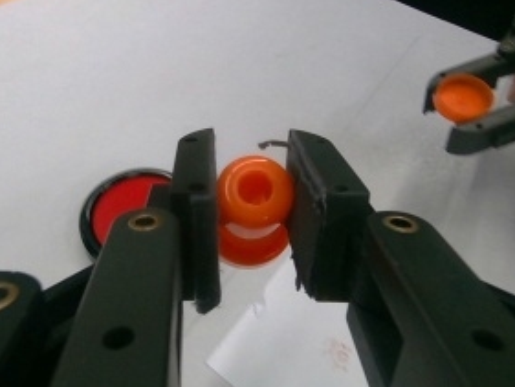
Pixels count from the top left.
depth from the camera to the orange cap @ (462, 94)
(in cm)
20 centimeters.
